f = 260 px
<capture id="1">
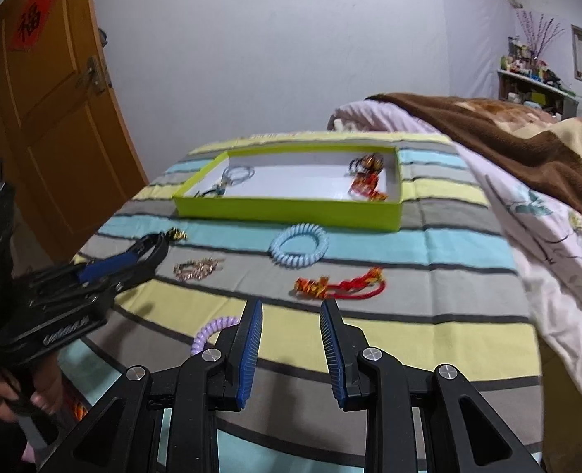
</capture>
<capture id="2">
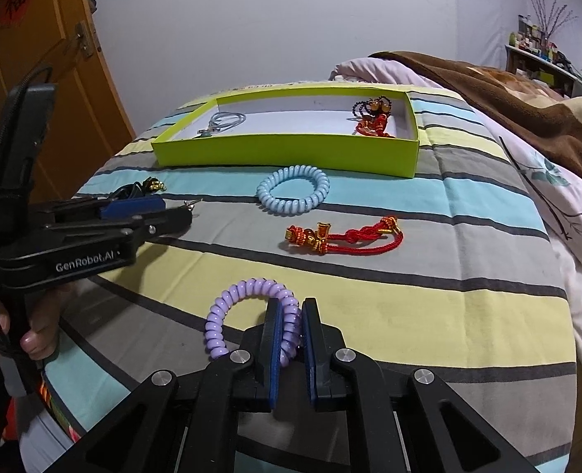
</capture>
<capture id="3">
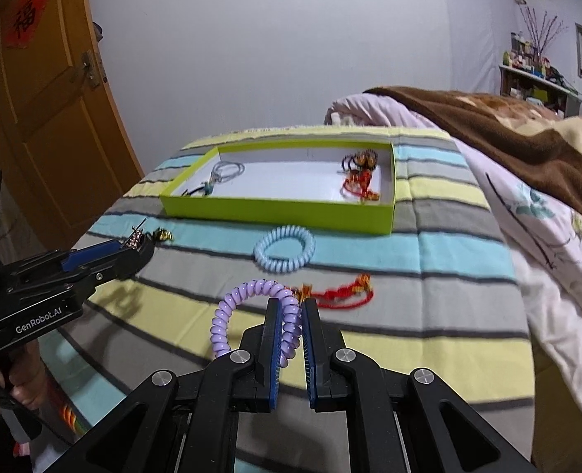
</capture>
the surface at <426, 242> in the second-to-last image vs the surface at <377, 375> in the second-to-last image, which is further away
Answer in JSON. {"answer": "surface at <426, 242> in the second-to-last image"}
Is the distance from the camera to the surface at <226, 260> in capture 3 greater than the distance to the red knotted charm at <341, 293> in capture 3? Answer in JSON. {"answer": true}
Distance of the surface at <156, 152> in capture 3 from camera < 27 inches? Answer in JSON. {"answer": false}
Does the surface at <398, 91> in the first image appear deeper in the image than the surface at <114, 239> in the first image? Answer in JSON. {"answer": true}
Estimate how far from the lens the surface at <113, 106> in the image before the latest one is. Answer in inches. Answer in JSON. {"answer_in": 30.0}
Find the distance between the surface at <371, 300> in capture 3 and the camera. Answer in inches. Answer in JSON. {"answer_in": 7.0}
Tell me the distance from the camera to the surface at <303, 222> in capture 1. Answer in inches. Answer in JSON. {"answer_in": 10.4}
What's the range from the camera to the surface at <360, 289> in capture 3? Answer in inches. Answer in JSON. {"answer_in": 7.2}
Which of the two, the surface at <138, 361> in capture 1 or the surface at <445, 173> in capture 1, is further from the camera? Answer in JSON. {"answer": "surface at <445, 173> in capture 1"}
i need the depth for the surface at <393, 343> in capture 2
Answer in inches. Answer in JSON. {"answer_in": 4.2}
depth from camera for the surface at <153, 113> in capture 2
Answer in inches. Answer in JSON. {"answer_in": 45.3}
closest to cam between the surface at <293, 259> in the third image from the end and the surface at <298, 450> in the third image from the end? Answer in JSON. {"answer": "surface at <298, 450> in the third image from the end"}
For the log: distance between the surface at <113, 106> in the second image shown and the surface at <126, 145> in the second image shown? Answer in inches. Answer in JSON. {"answer_in": 27.0}
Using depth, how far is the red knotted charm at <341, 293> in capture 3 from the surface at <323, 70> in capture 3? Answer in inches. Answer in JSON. {"answer_in": 55.0}
